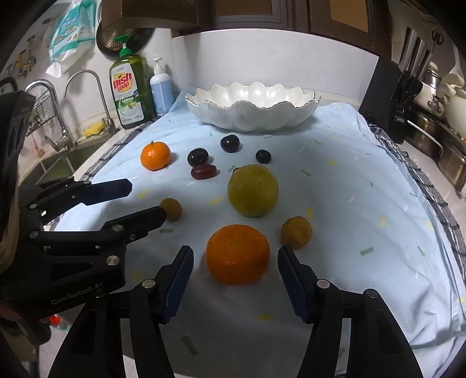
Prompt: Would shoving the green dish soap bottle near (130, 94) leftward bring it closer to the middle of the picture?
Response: No.

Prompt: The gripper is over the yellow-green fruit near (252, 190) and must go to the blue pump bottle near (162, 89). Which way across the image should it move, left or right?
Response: Left.

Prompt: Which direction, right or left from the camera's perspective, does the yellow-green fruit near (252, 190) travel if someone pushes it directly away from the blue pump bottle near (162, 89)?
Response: Right.

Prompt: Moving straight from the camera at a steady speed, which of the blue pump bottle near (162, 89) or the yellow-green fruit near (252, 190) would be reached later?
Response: The blue pump bottle.

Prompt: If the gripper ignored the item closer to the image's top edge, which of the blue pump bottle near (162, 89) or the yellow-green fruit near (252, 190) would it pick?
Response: The yellow-green fruit.

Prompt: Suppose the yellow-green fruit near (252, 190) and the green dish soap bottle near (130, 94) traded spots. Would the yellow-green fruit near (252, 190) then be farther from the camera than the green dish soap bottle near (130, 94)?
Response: Yes.

